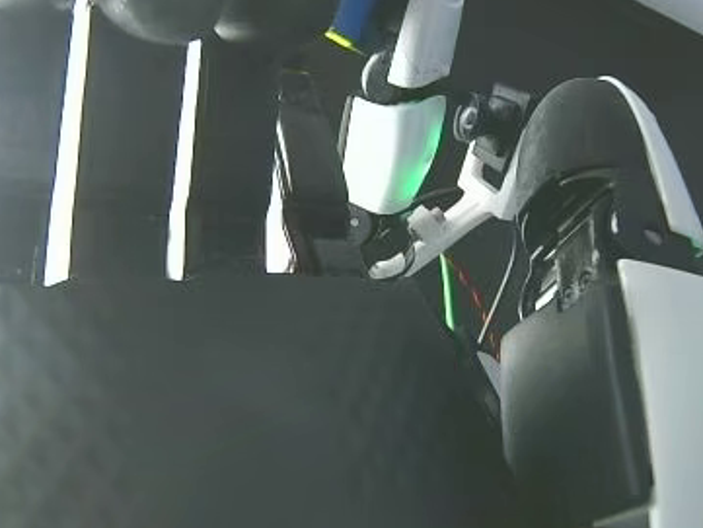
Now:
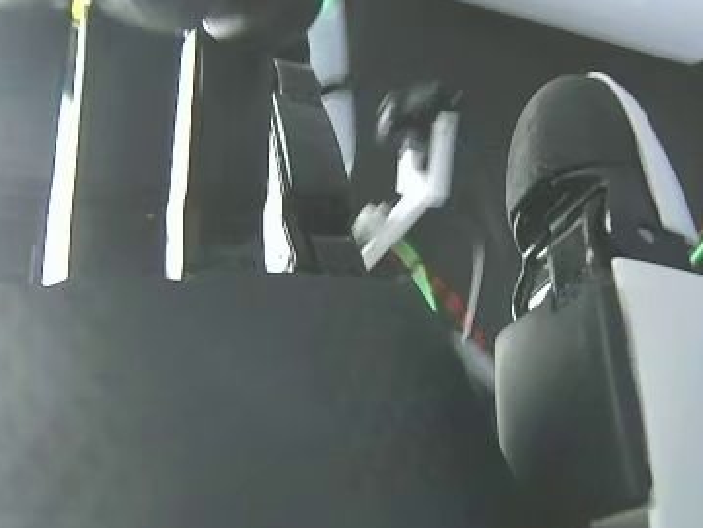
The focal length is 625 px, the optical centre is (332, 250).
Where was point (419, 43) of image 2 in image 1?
out of view
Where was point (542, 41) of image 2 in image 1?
[616, 12]
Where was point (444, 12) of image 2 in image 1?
out of view
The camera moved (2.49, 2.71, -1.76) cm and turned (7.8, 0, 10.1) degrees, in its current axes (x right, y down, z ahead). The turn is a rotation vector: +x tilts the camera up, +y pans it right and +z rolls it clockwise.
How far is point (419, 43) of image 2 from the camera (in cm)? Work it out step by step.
Match in image 1: out of view, so can't triangulate
Depth ≈ 77.2 cm
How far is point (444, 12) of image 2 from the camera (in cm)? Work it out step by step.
Match in image 1: out of view, so can't triangulate
Depth ≈ 75.9 cm
